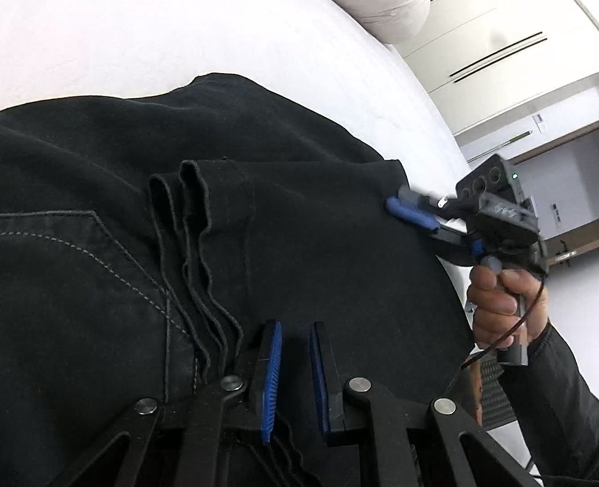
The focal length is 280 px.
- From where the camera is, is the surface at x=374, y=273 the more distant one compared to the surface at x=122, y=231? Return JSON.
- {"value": true}
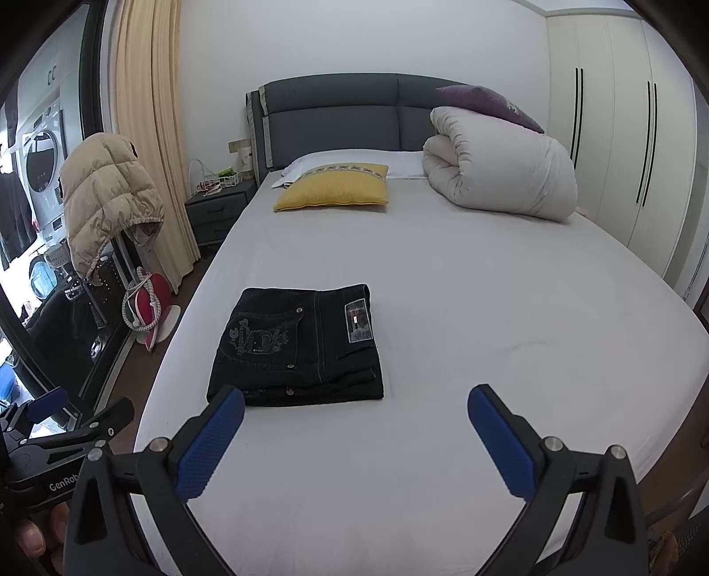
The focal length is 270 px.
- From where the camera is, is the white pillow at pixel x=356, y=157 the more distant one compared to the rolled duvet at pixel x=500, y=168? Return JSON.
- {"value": true}
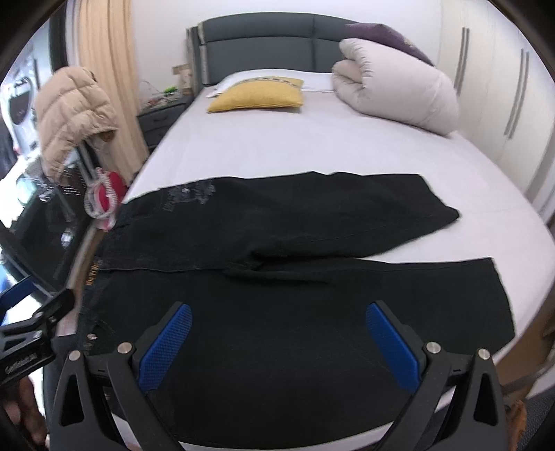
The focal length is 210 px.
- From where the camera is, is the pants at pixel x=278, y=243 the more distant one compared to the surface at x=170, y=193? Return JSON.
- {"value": false}
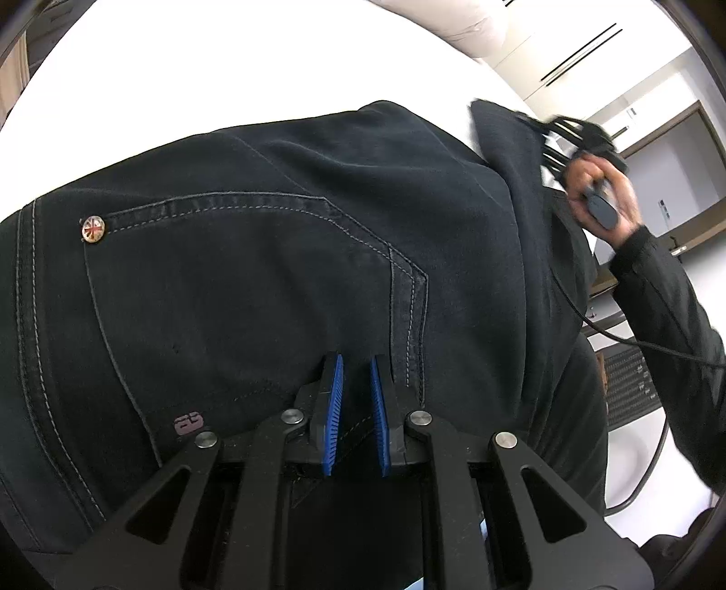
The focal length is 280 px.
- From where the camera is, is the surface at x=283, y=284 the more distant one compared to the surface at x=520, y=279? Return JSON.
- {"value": false}
